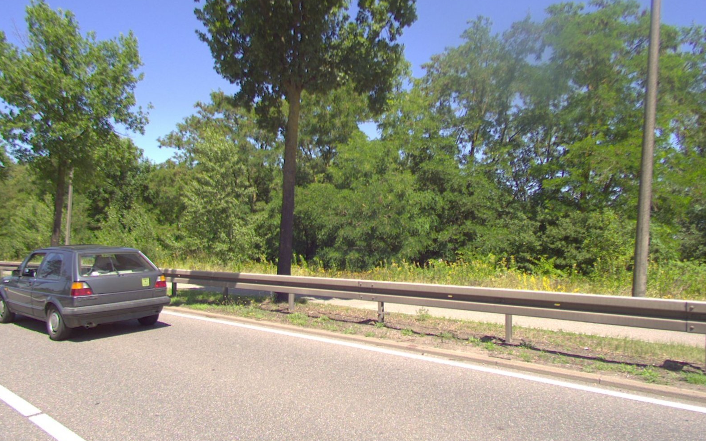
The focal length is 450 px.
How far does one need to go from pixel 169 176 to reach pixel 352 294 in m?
29.5

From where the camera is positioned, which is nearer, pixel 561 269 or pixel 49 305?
pixel 49 305

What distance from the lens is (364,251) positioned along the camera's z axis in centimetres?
1825

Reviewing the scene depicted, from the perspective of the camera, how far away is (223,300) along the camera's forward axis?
9719mm

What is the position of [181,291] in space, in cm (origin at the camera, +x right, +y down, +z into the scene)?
(-242, 98, 615)

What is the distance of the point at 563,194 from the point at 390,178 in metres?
7.08

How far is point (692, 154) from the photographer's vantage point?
58.9 ft

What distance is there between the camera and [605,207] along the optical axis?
1712 centimetres

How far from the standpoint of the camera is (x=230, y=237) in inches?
919

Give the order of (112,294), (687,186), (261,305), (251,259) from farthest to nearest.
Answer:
(251,259) → (687,186) → (261,305) → (112,294)

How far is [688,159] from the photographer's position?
692 inches

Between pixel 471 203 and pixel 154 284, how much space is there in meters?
15.2

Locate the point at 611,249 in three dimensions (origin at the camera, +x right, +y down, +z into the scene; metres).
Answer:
(8.66, 0.96, 15.58)

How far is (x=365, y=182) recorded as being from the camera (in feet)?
63.9

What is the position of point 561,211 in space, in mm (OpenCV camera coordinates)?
(7907, -326, 17570)

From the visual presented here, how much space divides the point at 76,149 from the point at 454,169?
15332 mm

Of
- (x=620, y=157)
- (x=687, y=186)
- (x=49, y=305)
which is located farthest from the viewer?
(x=687, y=186)

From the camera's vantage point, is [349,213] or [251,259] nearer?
[349,213]

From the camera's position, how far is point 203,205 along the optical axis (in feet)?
70.2

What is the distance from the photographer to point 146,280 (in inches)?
232

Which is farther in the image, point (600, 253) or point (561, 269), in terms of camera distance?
point (561, 269)

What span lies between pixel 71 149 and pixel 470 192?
56.3ft

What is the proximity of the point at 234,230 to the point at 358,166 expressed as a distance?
692cm
